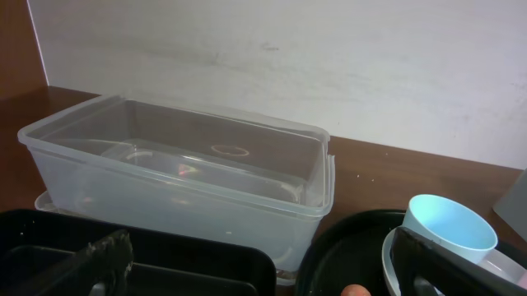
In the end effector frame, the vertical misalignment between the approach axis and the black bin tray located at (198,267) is 15.6 centimeters down.
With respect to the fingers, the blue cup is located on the right.
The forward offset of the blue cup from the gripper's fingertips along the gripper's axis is 15.3 centimeters.
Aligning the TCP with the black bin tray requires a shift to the left.
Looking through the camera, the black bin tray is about 27.1 centimeters away.
